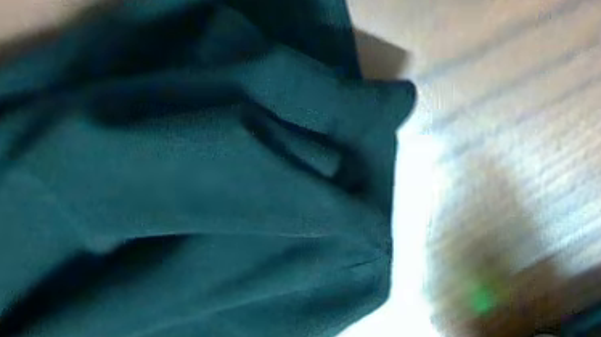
Measured from the camera, the spot at pixel (365,0) is 214 mm away.
The range from the camera to the spot at pixel (153,169) is 214 mm.
A straight line from the spot at pixel (396,223) to the spot at pixel (153,169) would be 116 mm long.
Relative to the camera, the spot at pixel (396,223) sits at a depth of 252 mm.
The spot at pixel (333,244) has a depth from the camera of 234 mm.
The vector from the spot at pixel (333,244) to the spot at pixel (336,97) has a length of 67 mm.
The range from the camera to the spot at pixel (166,249) is 237 mm.
The scene depth at the spot at pixel (8,42) is 222 mm.
